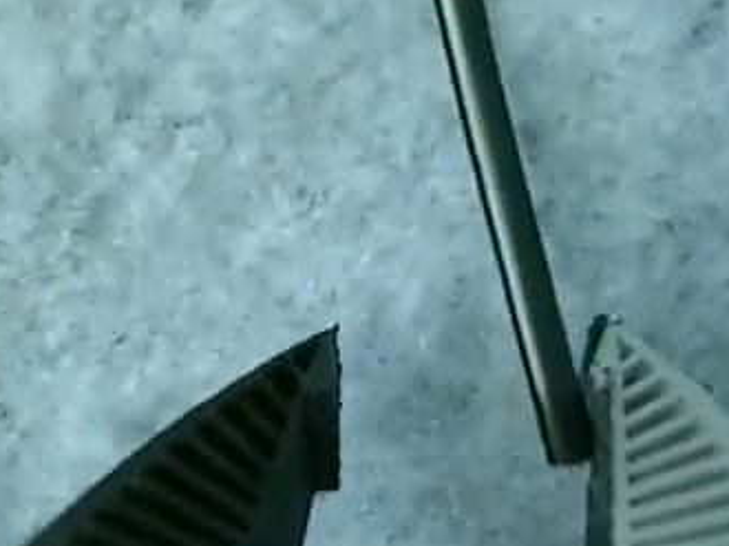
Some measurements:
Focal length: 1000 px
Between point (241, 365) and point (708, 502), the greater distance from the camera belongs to point (241, 365).
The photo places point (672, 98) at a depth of 5.2 inches.
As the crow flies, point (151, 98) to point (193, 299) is 1.2 inches.
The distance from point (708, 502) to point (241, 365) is 3.1 inches.
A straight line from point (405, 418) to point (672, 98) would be 2.4 inches long.
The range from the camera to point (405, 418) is 6.1 inches.
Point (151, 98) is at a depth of 5.4 inches.
